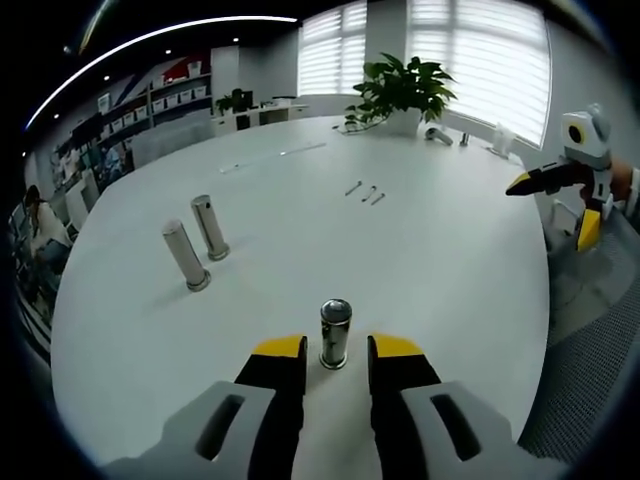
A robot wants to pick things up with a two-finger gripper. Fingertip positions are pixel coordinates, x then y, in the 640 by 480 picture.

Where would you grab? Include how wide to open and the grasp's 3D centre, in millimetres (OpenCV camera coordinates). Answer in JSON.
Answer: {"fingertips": [[165, 266], [203, 243]], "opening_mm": 41, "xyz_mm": [-126, 9, 148]}

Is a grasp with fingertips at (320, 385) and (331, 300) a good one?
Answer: Yes

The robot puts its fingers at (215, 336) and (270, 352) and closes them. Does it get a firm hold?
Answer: No

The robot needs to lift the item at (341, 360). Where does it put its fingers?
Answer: [[297, 311], [375, 370]]

